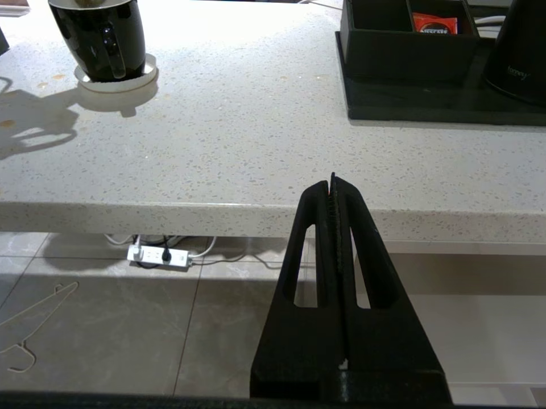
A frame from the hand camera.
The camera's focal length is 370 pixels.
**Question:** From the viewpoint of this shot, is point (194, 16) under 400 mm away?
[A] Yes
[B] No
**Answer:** B

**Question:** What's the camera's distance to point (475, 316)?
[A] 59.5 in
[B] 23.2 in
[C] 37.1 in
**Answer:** B

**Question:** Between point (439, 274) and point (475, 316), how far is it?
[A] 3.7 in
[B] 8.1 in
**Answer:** A

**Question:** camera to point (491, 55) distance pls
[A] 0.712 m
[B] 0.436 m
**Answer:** B

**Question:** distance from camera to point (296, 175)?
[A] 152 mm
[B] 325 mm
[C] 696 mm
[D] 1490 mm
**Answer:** B

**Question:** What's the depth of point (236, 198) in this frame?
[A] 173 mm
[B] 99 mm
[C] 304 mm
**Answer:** C

